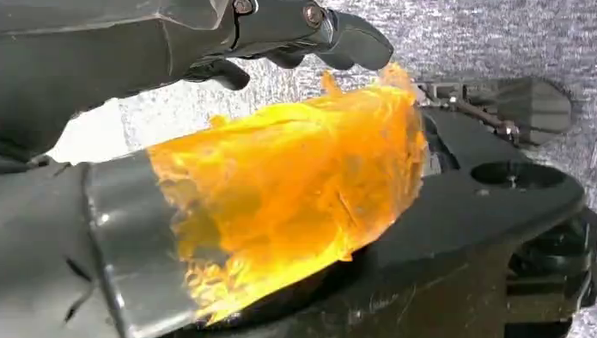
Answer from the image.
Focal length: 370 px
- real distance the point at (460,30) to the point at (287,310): 58.0 cm
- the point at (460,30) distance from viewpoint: 56.7 cm
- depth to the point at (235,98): 88.3 cm
